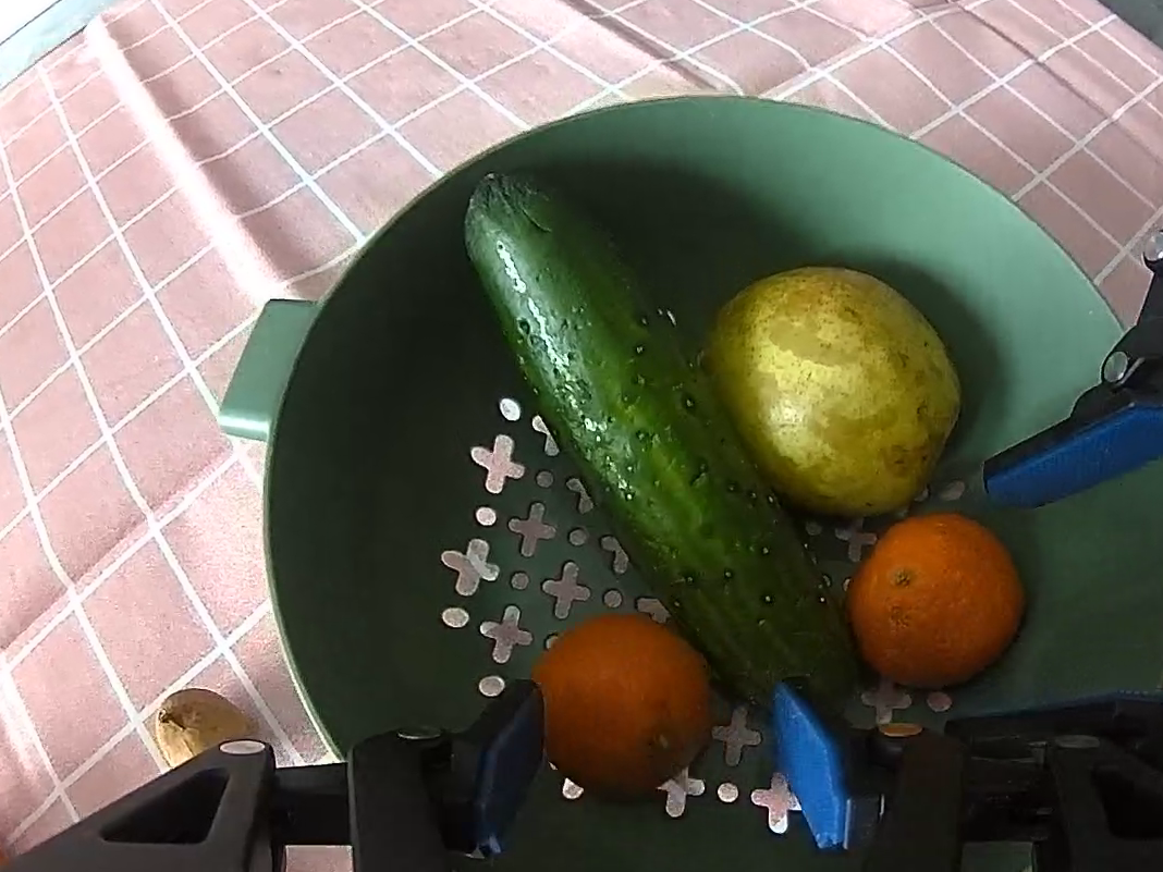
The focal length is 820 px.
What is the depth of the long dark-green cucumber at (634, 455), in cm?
18.9
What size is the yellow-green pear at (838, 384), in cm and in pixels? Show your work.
Physical size ≈ 6.7 cm
Opposite edges: (767, 277), (914, 498)
Size in pixels = sqrt((914 - 767)^2 + (498 - 277)^2) = 265 px
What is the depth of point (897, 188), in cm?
19.5
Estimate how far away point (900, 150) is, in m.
0.187
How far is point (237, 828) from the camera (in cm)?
7.1
